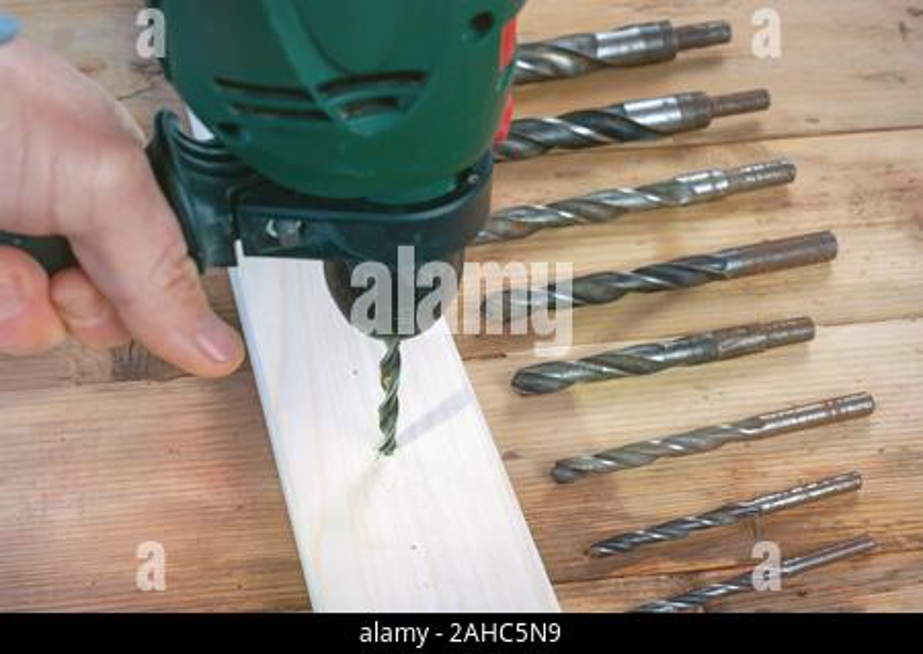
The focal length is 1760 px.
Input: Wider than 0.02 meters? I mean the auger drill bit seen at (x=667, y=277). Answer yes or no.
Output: No
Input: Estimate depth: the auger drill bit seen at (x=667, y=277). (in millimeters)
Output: Its depth is about 686 millimeters.
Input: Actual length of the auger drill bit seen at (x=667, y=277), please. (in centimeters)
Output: I'd put the auger drill bit seen at (x=667, y=277) at 14.0 centimeters.
